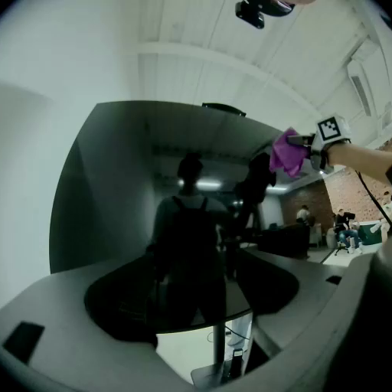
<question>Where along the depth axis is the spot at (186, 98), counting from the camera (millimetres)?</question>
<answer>It's 1312 millimetres away.</answer>
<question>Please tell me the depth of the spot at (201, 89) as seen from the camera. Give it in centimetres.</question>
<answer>I'd say 119.2 centimetres.</answer>
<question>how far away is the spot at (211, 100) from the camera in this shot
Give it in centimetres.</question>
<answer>The camera is 134.9 centimetres from the spot at (211, 100).</answer>
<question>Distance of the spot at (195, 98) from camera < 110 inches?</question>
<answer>Yes</answer>
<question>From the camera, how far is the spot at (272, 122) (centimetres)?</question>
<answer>I'd say 166.2 centimetres.</answer>
